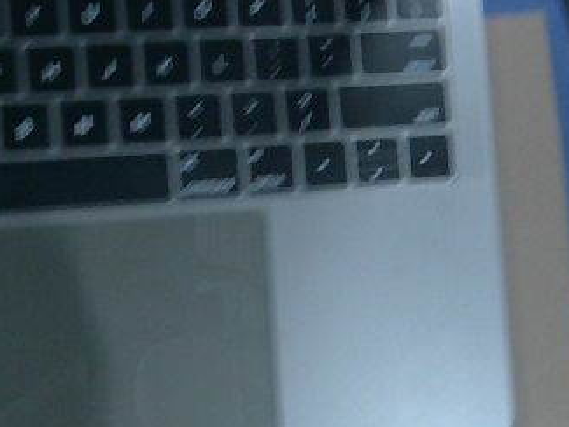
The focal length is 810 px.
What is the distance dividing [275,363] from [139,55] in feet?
0.375

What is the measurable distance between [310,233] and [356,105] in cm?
4.8

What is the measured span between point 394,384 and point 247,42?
129 millimetres

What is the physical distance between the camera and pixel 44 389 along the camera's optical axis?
26.4 cm

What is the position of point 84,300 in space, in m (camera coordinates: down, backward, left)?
(0.029, -0.268, 0.067)

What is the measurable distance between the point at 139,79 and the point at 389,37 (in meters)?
0.090

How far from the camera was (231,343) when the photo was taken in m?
0.274

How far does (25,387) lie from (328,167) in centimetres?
12.7

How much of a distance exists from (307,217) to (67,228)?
0.082 meters

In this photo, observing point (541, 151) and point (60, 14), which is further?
point (541, 151)

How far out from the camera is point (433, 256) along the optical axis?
293mm

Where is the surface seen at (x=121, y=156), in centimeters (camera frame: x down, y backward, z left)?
(-1.9, -27.2, 5.5)

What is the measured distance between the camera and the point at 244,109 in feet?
0.920

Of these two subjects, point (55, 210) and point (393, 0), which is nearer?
point (55, 210)

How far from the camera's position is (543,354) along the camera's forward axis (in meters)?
0.303

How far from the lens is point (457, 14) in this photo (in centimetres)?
30.2

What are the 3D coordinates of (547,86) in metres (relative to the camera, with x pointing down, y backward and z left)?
(-0.047, -0.311, -0.098)

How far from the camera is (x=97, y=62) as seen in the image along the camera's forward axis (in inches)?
10.72

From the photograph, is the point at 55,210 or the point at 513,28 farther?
the point at 513,28

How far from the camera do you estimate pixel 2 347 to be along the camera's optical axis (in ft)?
0.862

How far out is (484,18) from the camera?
30.8cm
